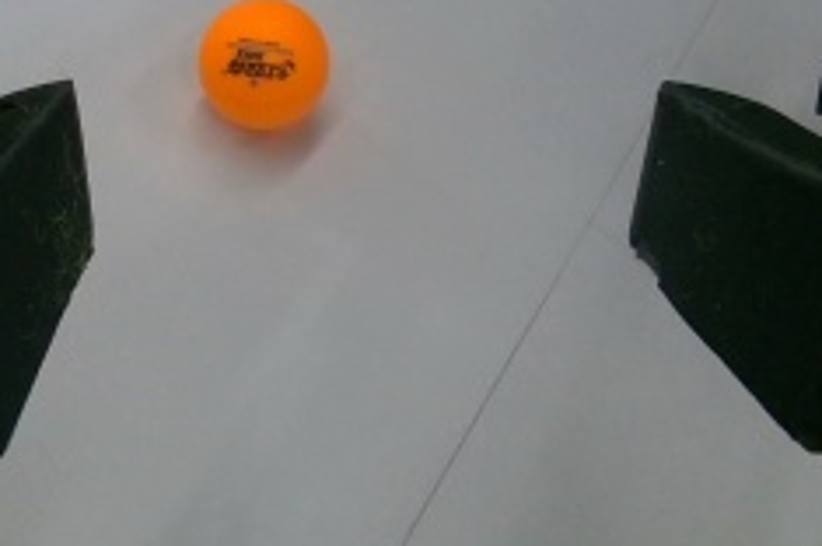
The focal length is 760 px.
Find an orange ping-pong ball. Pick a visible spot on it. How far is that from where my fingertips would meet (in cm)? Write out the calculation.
Where the fingertips would meet: at (347, 163), depth ≈ 10.8 cm
Orange ping-pong ball: at (267, 57), depth ≈ 21.5 cm
Forward = object depth - fingertip depth = 21.5 - 10.8 = 10.7 cm
Right of the fingertips ≈ -1.8 cm
Down from the fingertips ≈ -3.5 cm
Straight-line distance = √(forward² + right² + down²) = √(10.7² + (-1.8)² + (-3.5)²) = 11.4 cm
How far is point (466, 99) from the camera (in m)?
0.27
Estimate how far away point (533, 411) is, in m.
0.21
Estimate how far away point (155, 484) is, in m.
0.18
